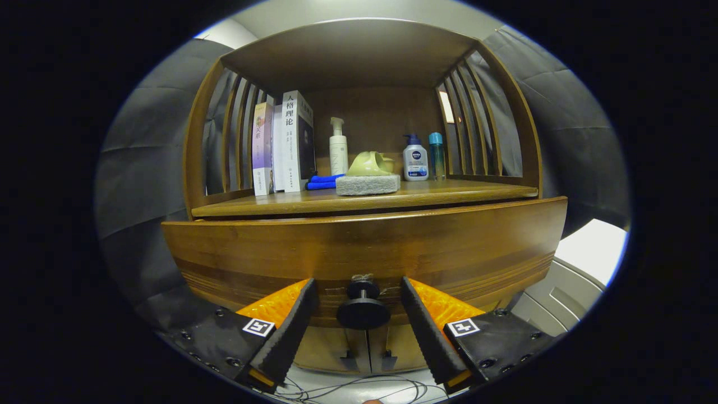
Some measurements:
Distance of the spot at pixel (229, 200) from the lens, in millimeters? 298 mm.
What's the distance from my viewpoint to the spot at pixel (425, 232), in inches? 5.4 in.
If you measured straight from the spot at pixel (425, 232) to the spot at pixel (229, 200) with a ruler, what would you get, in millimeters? 356 mm.
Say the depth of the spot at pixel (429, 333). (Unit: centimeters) 7.0 cm.
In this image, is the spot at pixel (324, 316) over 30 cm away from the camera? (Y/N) N.
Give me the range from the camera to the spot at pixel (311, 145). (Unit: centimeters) 45.5 cm.
